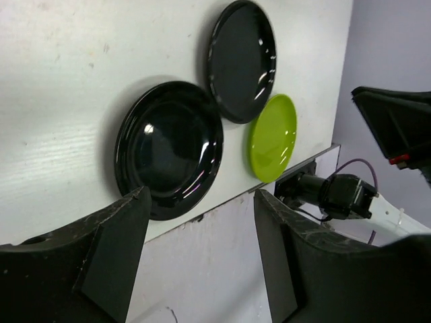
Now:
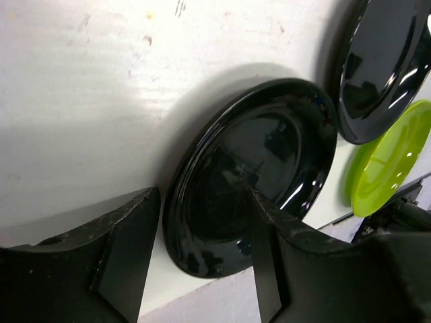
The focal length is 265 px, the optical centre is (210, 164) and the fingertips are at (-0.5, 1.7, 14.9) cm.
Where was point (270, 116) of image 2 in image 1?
[169, 106]
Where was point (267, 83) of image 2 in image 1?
[158, 85]
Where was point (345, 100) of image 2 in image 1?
[220, 94]
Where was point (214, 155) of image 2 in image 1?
[138, 137]
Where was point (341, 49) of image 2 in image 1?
[208, 65]
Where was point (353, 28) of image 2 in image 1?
[210, 53]
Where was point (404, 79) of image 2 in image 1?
[260, 80]
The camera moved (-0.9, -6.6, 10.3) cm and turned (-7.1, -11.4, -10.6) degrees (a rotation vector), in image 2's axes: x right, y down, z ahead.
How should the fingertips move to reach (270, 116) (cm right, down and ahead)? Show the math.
Same point in image 1: (169, 106)
Lens distortion: small
Corrected for the turn = (169, 106) rotated by (7.1, 11.4, 10.6) degrees = (236, 69)
Parallax in y = 69 − 116 = -47 px
Pixels from centre = 69 − 164 = -95 px
Depth = (focal length × move down − pixels from centre × move ahead) ÷ parallax = (265 × (-6.6) − (-95) × 10.3) ÷ (-47) = (-1749 − (-978.5)) ÷ (-47) = -770.5 ÷ (-47) = 16.4 cm
Right of the camera = (x − centre x) × depth ÷ focal length = (270 − 210) × 16.4 ÷ 265 = 3.7 cm
Down from the camera = (y − centre y) × depth ÷ focal length = (116 − 164) × 16.4 ÷ 265 = -3.0 cm
Offset = (right, down, depth) − fingertips = (3.7, -3.0, 16.4) − (-0.5, 1.7, 14.9) = (4.2, -4.7, 1.5) cm
Between the fingers? no
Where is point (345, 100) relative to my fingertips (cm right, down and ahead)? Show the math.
Same point in image 1: (220, 94)
Lens distortion: small
Corrected for the turn = (220, 94) rotated by (7.1, 11.4, 10.6) degrees = (292, 63)
Parallax in x = 292 − 345 = -53 px
Pixels from centre = 292 − 210 = 82 px
Depth = (focal length × move right − pixels from centre × move ahead) ÷ parallax = (265 × (-0.9) − 82 × 10.3) ÷ (-53) = (-238.5 − 844.6) ÷ (-53) = -1083.1 ÷ (-53) = 20.4 cm
Right of the camera = (x − centre x) × depth ÷ focal length = (345 − 210) × 20.4 ÷ 265 = 10.4 cm
Down from the camera = (y − centre y) × depth ÷ focal length = (100 − 164) × 20.4 ÷ 265 = -4.9 cm
Offset = (right, down, depth) − fingertips = (10.4, -4.9, 20.4) − (-0.5, 1.7, 14.9) = (10.9, -6.6, 5.5) cm
Between the fingers? no
